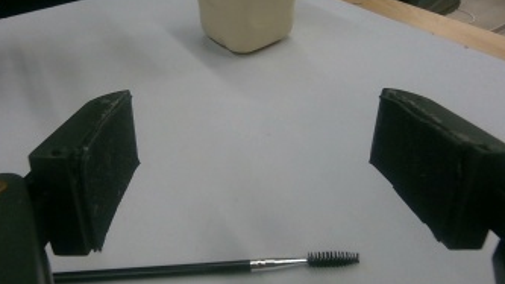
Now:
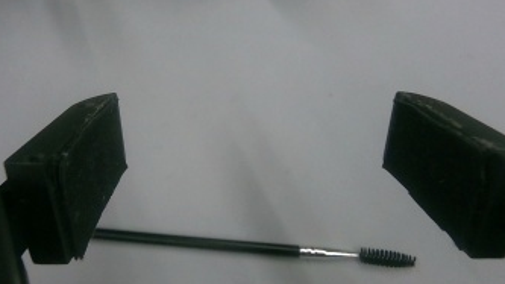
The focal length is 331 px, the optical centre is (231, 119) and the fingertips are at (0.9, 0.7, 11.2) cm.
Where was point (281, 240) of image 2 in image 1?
[237, 257]
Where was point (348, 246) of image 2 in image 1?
[296, 254]
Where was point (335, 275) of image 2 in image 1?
[288, 283]
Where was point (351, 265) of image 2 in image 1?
[300, 271]
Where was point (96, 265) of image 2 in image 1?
out of view
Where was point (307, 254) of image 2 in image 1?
[257, 266]
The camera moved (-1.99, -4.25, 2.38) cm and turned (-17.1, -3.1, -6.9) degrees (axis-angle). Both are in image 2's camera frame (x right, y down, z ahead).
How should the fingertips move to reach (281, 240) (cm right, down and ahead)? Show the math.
In image 1: (237, 257)
Lens distortion: small
Without the rotation = (237, 257) rotated by (17.1, 3.1, 6.9) degrees = (244, 152)
Disparity in y = 152 - 240 = -88 px
Pixels from centre = 152 - 119 = 33 px
Depth = (focal length * move down - pixels from centre * move ahead) / disparity = (331 * (-4.25) - 33 * 2.38) / (-88) = (-1406.75 - 78.54) / (-88) = -1485.29 / (-88) = 16.9 cm
Right of the camera = (x - centre x) * depth / focal length = (281 - 231) * 16.9 / 331 = 2.6 cm
Down from the camera = (y - centre y) * depth / focal length = (240 - 119) * 16.9 / 331 = 6.2 cm
Offset = (right, down, depth) - fingertips = (2.6, 6.2, 16.9) - (0.9, 0.7, 11.2) = (1.7, 5.5, 5.7) cm
If I closed now, would that point be between the fingertips? no
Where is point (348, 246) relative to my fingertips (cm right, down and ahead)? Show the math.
In image 1: (296, 254)
Lens distortion: small
Without the rotation = (296, 254) rotated by (17.1, 3.1, 6.9) degrees = (299, 157)
Disparity in y = 157 - 246 = -89 px
Pixels from centre = 157 - 119 = 38 px
Depth = (focal length * move down - pixels from centre * move ahead) / disparity = (331 * (-4.25) - 38 * 2.38) / (-89) = (-1406.75 - 90.44) / (-89) = -1497.19 / (-89) = 16.8 cm
Right of the camera = (x - centre x) * depth / focal length = (348 - 231) * 16.8 / 331 = 5.9 cm
Down from the camera = (y - centre y) * depth / focal length = (246 - 119) * 16.8 / 331 = 6.4 cm
Offset = (right, down, depth) - fingertips = (5.9, 6.4, 16.8) - (0.9, 0.7, 11.2) = (5.0, 5.7, 5.6) cm
If I closed now, would that point be between the fingertips? no
